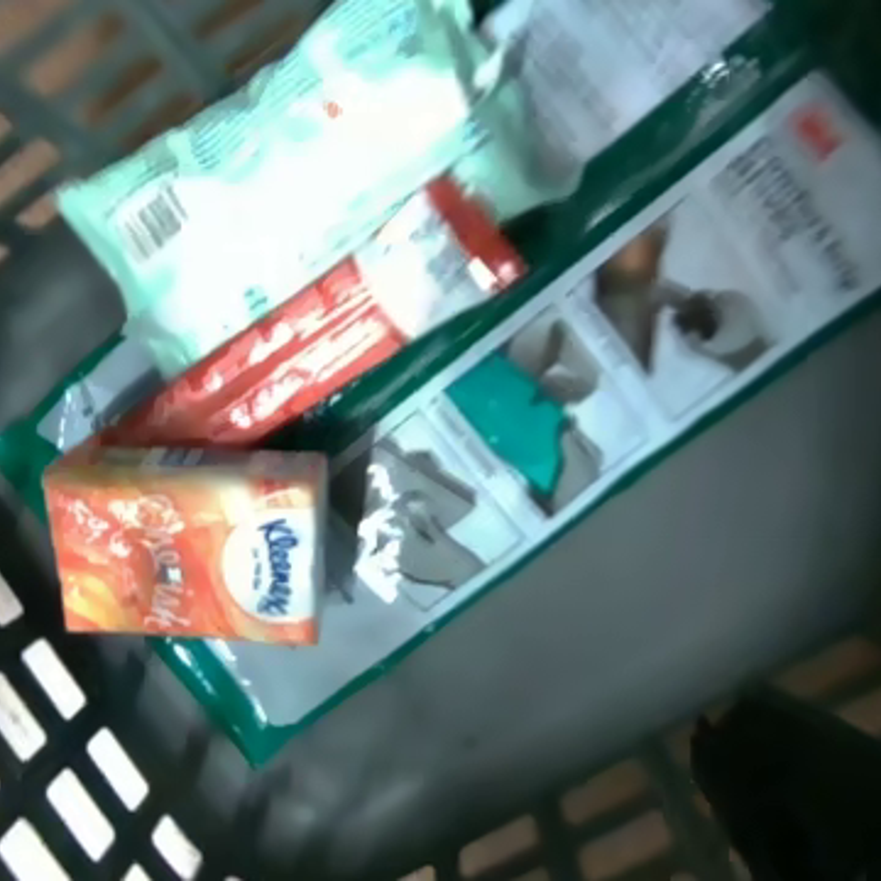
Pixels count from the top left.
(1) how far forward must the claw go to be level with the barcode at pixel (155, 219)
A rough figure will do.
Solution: Moving straight along its axis, the tool tip reaches the level of the barcode at pixel (155, 219) after 16 centimeters.
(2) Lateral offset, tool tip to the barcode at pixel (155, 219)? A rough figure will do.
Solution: The off-center distance of the barcode at pixel (155, 219) from the gripper centerline is 5 centimeters to the left.
